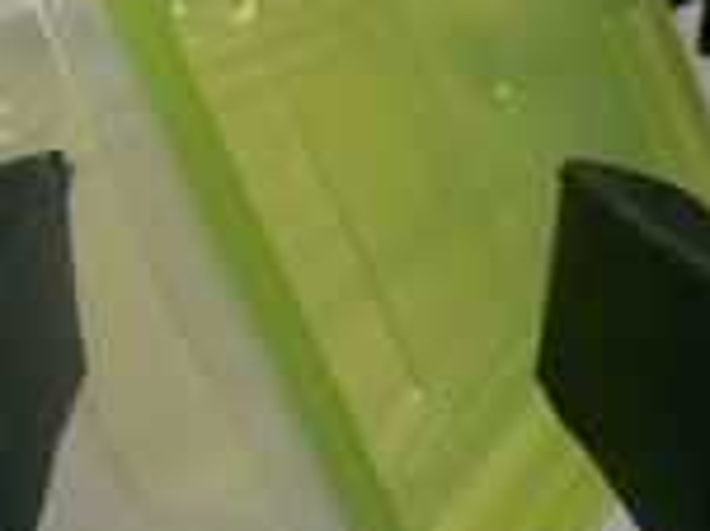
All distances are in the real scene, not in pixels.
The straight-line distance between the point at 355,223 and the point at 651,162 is 0.06 m.
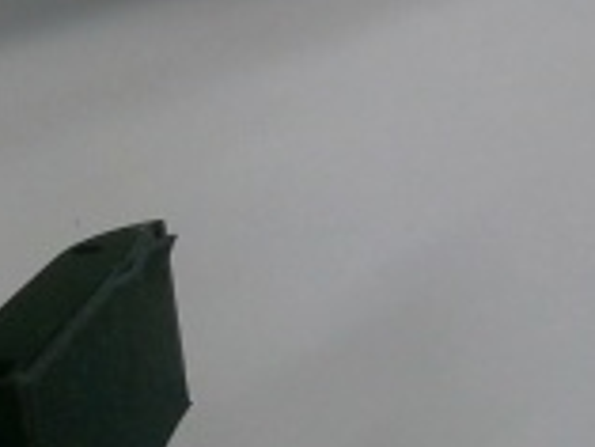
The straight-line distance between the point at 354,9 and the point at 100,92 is 0.08 m.
